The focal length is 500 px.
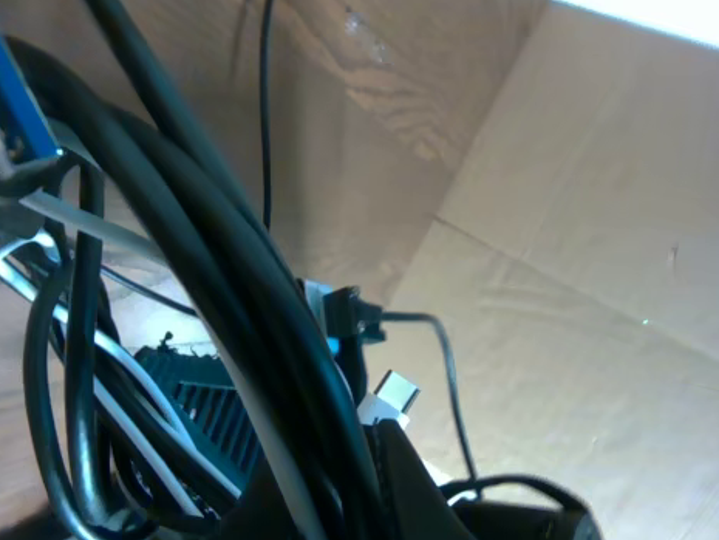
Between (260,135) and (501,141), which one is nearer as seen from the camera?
(260,135)

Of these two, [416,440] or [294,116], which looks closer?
[294,116]

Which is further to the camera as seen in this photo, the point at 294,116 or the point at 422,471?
the point at 294,116

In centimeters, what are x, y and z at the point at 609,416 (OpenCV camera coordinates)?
(41.2, 24.2, 83.3)

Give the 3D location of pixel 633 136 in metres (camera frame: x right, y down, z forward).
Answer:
(0.440, -0.214, 0.811)

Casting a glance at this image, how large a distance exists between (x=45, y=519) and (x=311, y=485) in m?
0.411

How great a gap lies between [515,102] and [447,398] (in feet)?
1.762

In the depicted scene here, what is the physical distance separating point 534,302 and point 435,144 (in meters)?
0.338

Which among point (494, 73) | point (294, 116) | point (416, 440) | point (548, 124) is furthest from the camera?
point (416, 440)

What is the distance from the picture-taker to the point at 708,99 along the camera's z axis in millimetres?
773

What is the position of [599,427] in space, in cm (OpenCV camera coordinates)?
(39.7, 26.2, 83.8)

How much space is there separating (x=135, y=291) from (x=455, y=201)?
68.0cm

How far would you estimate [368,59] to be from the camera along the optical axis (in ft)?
1.452

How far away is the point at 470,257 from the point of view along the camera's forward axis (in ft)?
2.968

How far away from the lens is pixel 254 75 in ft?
1.072

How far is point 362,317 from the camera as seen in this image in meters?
0.257

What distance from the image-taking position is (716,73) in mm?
767

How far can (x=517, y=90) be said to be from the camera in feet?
2.850

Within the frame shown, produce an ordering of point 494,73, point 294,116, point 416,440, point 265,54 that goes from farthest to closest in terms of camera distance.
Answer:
point 416,440 > point 494,73 > point 294,116 > point 265,54

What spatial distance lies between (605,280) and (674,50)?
1.228 feet

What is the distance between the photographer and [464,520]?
222 millimetres

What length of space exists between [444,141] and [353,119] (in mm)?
309

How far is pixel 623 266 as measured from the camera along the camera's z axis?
822mm
